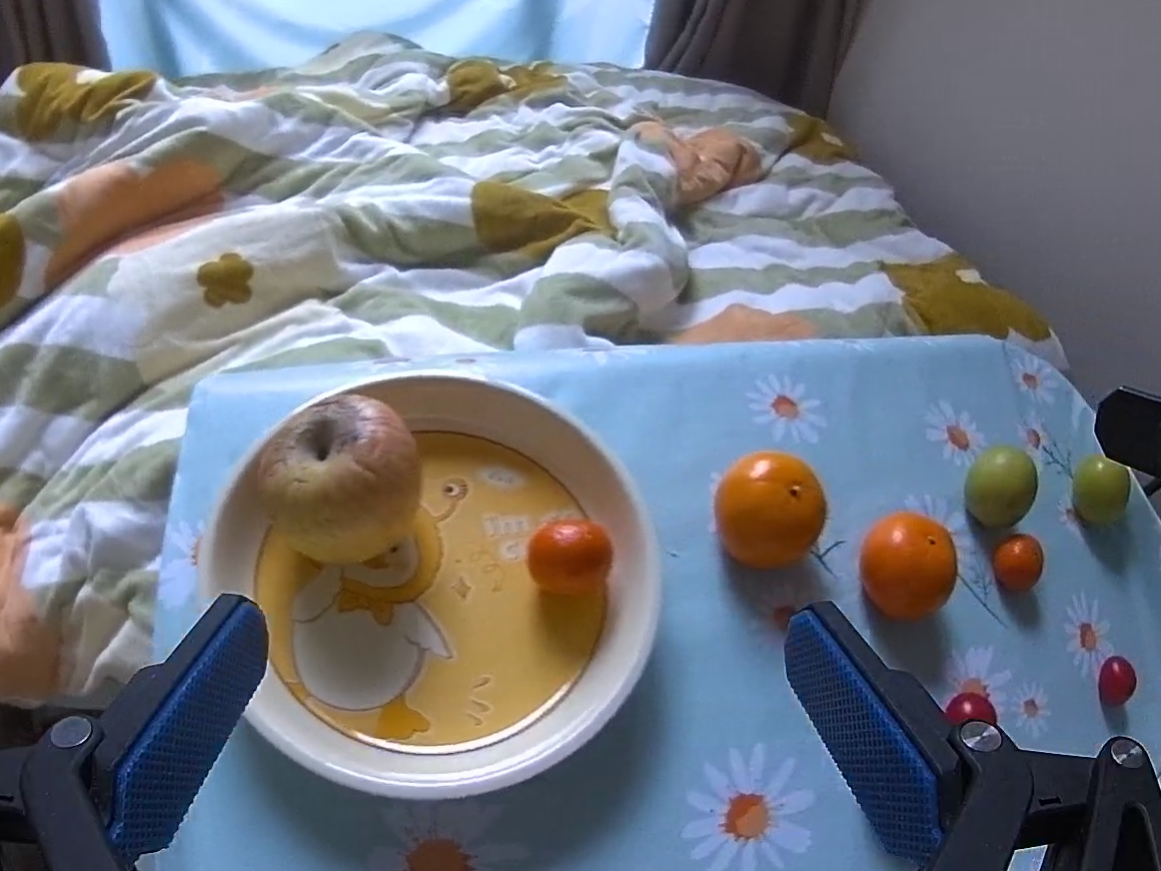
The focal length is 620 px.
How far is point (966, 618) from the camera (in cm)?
28.1
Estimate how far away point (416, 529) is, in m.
0.287
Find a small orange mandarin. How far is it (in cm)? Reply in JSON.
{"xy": [770, 506], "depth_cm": 26.8}
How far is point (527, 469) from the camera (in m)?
0.312
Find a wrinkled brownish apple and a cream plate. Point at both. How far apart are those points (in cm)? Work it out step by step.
Wrinkled brownish apple: at (341, 470), depth ≈ 23.1 cm
Cream plate: at (435, 678), depth ≈ 24.5 cm
Gap across the image ≈ 9.6 cm
Depth gap = 24.5 - 23.1 = 1.4 cm
Distance = sqrt(gap across the image^2 + depth gap^2) = sqrt(9.6^2 + 1.4^2) = 9.7 cm
